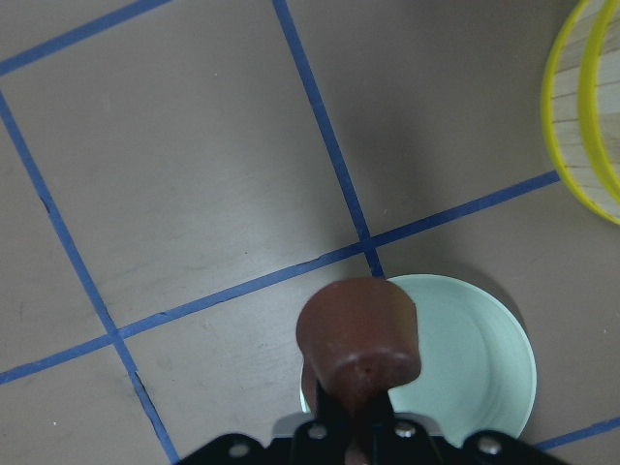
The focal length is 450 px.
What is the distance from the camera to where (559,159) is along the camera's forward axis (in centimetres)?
35.5

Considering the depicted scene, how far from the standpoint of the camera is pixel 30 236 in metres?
0.387

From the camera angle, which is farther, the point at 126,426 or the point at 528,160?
the point at 126,426

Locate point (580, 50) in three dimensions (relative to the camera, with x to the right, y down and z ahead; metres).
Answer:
(0.185, -0.126, 0.309)

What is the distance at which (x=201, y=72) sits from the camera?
0.357 m

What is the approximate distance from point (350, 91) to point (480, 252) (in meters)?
0.173

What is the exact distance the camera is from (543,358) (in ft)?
1.306

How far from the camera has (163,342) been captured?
403 mm

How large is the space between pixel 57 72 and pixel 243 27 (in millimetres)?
155

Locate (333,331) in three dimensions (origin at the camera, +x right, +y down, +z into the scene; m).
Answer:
(0.006, 0.032, 0.143)

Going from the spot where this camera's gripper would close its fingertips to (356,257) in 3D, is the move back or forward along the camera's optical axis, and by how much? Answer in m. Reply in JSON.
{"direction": "forward", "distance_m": 0.223}

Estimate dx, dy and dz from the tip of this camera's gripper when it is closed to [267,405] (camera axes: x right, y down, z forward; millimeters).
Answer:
(-55, 102, 253)

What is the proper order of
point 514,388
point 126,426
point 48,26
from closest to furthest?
1. point 48,26
2. point 514,388
3. point 126,426

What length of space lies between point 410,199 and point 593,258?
165 mm

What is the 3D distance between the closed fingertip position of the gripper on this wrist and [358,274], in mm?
229

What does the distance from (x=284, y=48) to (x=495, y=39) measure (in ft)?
0.539

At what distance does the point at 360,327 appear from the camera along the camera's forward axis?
14.1 cm

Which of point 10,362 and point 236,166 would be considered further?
point 10,362

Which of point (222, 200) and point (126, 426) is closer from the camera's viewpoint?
point (222, 200)

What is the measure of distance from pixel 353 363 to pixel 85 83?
33.9 centimetres

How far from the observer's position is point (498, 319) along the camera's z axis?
0.373m

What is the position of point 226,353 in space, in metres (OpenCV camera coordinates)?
(-0.079, 0.109, 0.404)

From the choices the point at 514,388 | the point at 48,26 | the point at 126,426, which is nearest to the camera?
the point at 48,26

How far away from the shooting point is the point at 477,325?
1.274 ft

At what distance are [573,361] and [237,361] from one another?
11.80 inches

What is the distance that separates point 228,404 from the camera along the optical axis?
41.4cm

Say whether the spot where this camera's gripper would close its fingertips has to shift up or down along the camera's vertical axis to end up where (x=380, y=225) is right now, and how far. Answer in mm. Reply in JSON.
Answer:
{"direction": "up", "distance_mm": 64}
